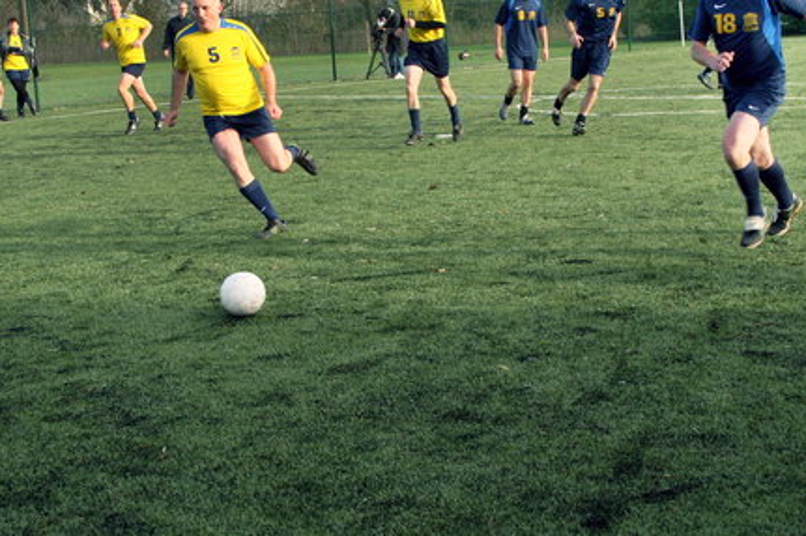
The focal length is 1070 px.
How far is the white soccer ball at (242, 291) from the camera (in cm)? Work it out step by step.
Edges: (218, 294), (267, 294)
Actual size: about 25.5 cm
Apparent size = 267 - 218 = 49 px
Depth = focal length * actual size / apparent size = 1070 * 25.5 / 49 = 556.8 cm
